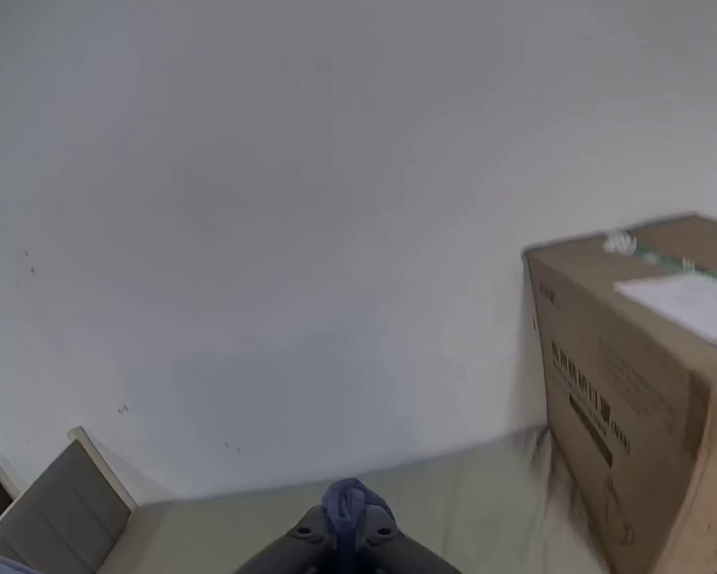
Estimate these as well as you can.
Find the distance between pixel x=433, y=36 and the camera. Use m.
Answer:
It's 0.712 m away.
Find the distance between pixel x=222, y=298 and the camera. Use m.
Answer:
It's 0.900 m away.
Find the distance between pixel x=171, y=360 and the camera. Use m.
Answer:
It's 0.954 m away.
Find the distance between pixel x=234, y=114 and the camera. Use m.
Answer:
It's 0.781 m away.
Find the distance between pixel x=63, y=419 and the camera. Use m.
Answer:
It's 1.044 m away.
